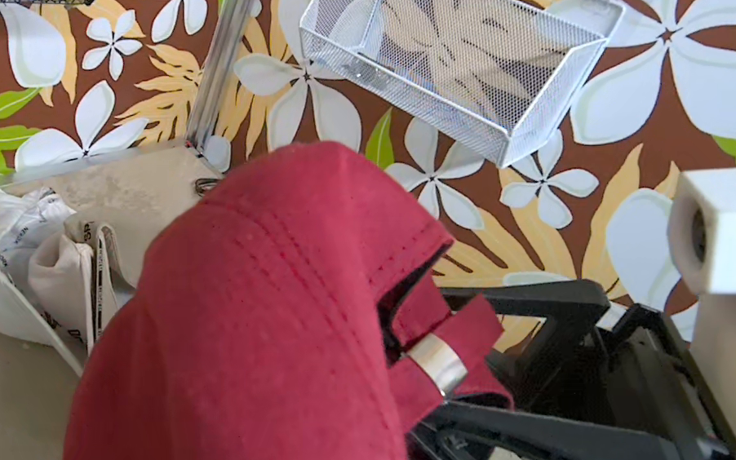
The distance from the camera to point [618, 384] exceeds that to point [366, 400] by 6 inches.
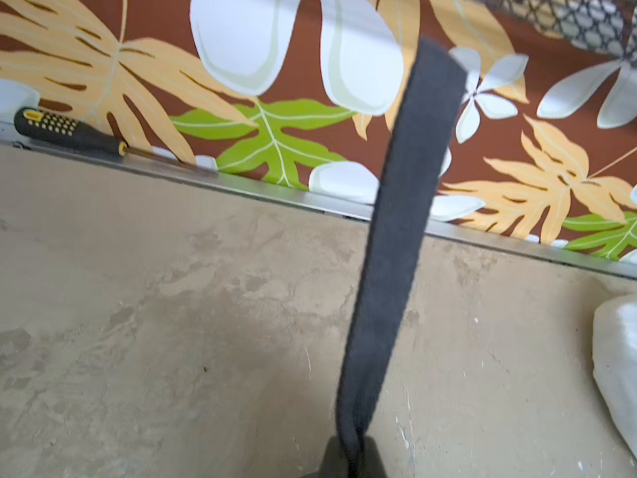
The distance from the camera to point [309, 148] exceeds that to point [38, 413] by 5 inches.
